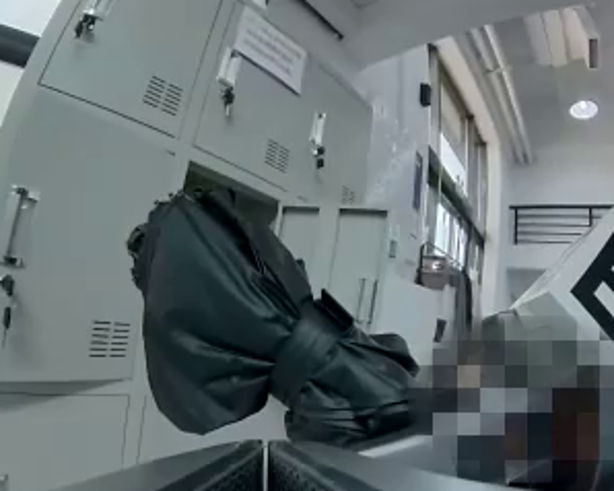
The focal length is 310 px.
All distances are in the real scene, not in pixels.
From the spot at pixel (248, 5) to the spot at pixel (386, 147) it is 755 mm.
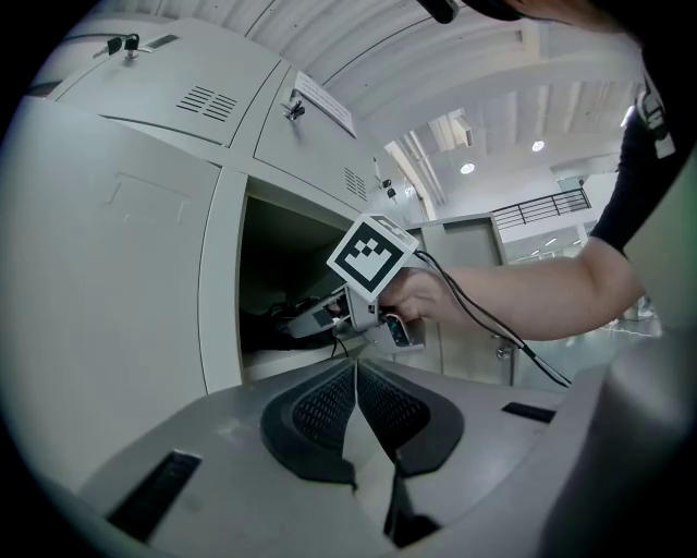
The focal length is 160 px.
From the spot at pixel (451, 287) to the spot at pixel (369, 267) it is 91 mm.
